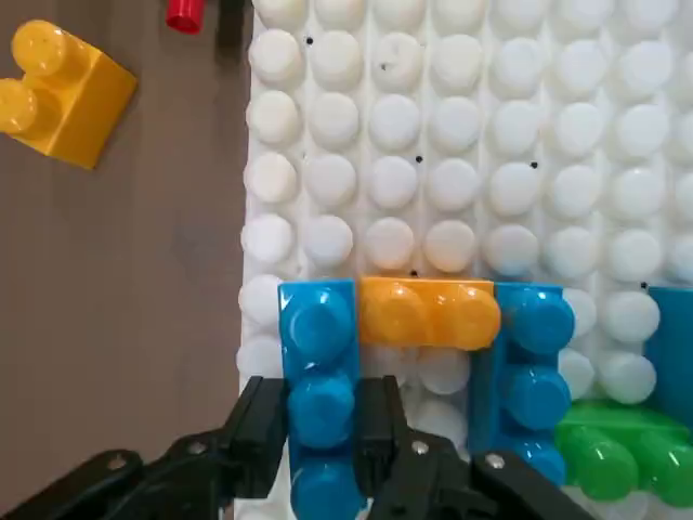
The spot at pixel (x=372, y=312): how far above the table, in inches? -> 3 inches
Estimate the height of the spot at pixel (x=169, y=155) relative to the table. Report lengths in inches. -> 0 inches
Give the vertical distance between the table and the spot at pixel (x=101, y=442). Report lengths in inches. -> 0 inches
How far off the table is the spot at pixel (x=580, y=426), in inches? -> 2 inches
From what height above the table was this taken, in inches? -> 10 inches
